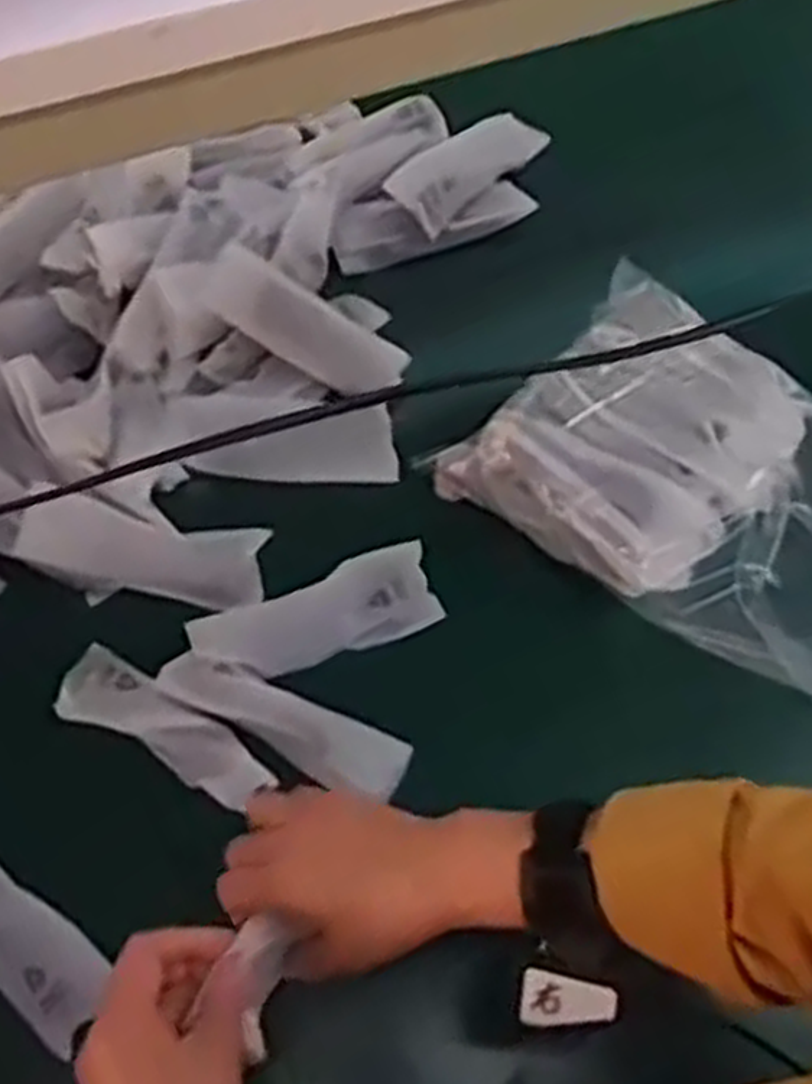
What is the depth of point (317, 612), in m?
0.70
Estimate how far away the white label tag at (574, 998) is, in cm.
50.1
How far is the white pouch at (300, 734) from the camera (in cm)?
66.7
